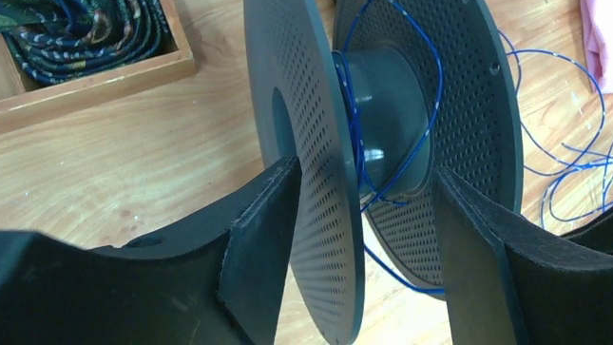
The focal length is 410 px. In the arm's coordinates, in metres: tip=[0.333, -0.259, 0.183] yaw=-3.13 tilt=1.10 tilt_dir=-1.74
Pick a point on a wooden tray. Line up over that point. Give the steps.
Wooden tray: at (6, 103)
Spot straight below the gripper: (292, 186)
Offset right in the picture ≈ -0.163 m
Offset up in the picture ≈ 0.037 m
Picture right, in the arm's axes = (cos(yaw), sin(yaw)) = (cos(-3.13), sin(-3.13)) = (-1.000, -0.012)
Picture up, in the arm's axes = (-sin(yaw), cos(yaw)) = (0.012, -1.000)
Move = offset right × picture right + offset up × picture up = -0.163 × (-1.000, -0.012) + 0.037 × (0.012, -1.000) = (0.163, -0.035) m
New position = tip + move = (0.333, -0.259) + (0.163, -0.035) = (0.496, -0.294) m
Distance to move = √(0.163² + (-0.035)²) = 0.167 m
Lined up before moving (within 0.02 m)? 0.167 ≥ 0.02, so no
